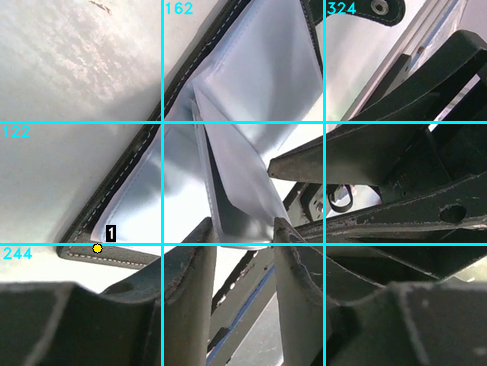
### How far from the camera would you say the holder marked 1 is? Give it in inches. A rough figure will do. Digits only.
6

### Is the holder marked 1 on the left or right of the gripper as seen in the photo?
left

